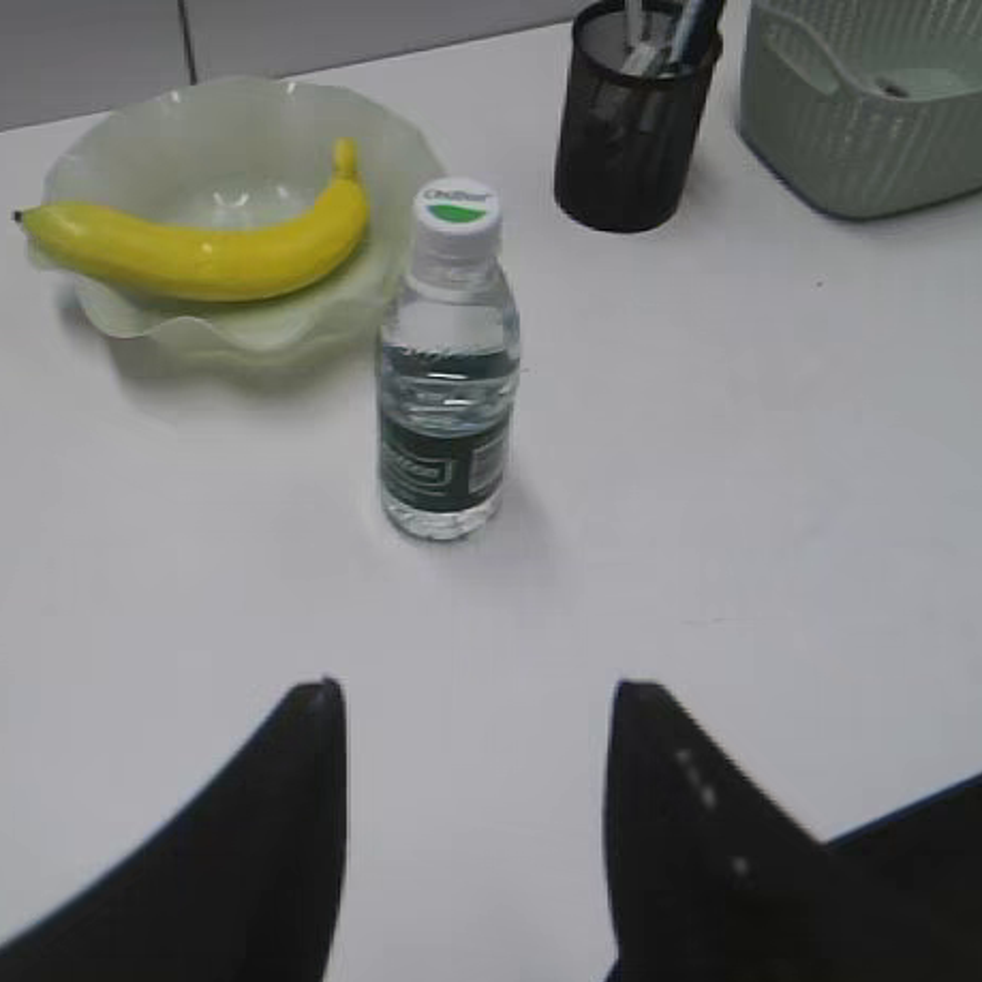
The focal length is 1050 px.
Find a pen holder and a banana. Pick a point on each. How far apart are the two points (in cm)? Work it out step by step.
Pen holder: pixel (634, 129), depth ~ 56.8 cm
Banana: pixel (206, 240), depth ~ 54.0 cm
Gap across the image ~ 23.3 cm
Depth gap = 56.8 - 54.0 = 2.8 cm
Distance = sqrt(gap across the image**2 + depth gap**2) = sqrt(23.3**2 + 2.8**2) = 23.5 cm
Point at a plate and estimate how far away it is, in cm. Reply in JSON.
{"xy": [195, 161], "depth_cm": 60.7}
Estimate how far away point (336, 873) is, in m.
0.113
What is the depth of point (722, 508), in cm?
49.8
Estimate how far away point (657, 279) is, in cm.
59.5
